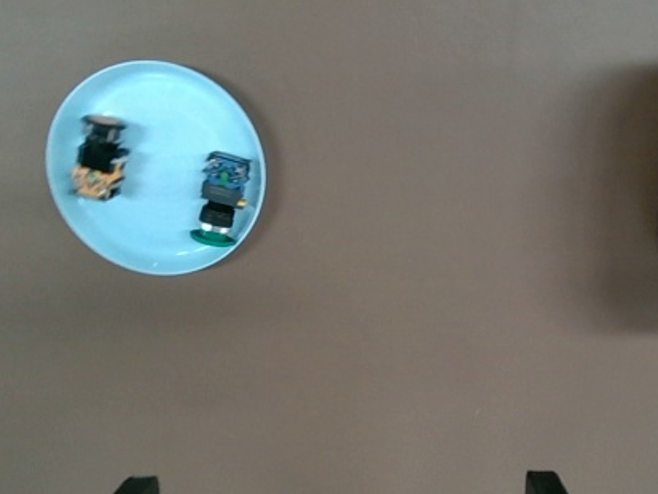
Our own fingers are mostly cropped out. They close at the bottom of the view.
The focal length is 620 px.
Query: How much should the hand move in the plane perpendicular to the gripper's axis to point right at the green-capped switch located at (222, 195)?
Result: Translate 5.1 in to the left and 3.1 in up.
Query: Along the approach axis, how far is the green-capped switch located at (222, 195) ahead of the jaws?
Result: 14.5 in ahead.
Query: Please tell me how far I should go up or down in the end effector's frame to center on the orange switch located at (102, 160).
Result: The TCP, moving up or down in gripper coordinates to center on the orange switch located at (102, 160), needs to go 4.3 in up.
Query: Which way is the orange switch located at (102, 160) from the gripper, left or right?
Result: Easy: left.
